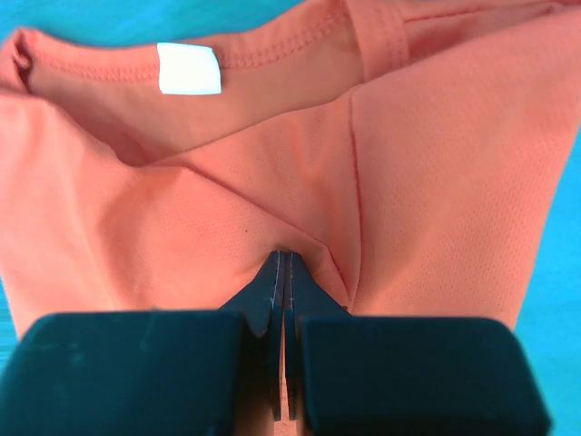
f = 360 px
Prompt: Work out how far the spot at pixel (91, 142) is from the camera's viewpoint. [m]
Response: 0.141 meters

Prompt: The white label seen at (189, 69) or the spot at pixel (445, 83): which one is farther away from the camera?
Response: the white label seen at (189, 69)

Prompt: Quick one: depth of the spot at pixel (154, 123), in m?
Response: 0.145 meters

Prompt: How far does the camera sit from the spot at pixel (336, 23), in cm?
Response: 12.2 centimeters

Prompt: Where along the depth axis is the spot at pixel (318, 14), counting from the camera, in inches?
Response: 4.8 inches

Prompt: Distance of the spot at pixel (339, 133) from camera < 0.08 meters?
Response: nope

